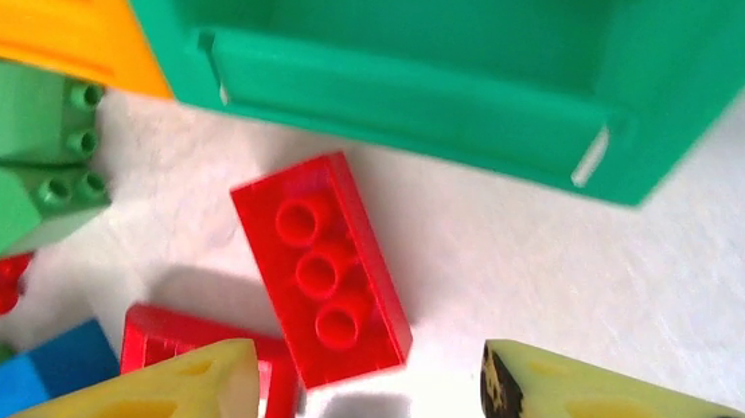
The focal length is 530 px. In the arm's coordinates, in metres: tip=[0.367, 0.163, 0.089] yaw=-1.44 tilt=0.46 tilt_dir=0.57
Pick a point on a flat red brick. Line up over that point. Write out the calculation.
Flat red brick: pixel (320, 268)
Where the gripper would land: (416, 269)
Error right in the picture ≈ -0.027 m
Error up in the picture ≈ 0.004 m
Picture right, in the arm's axes = (cos(yaw), sin(yaw)) = (cos(-1.44), sin(-1.44)) = (0.130, -0.991)
Picture up, in the arm's axes = (-sin(yaw), cos(yaw)) = (0.991, 0.130)
Move = error right × picture right + error up × picture up = -0.027 × (0.130, -0.991) + 0.004 × (0.991, 0.130) = (0.000, 0.027) m
Goal = tip + move = (0.367, 0.163) + (0.000, 0.027) = (0.367, 0.190) m
Length of the move = √(0.000² + 0.027²) = 0.027 m
Lined up already (within 0.02 m)? 0.027 ≥ 0.02, so no
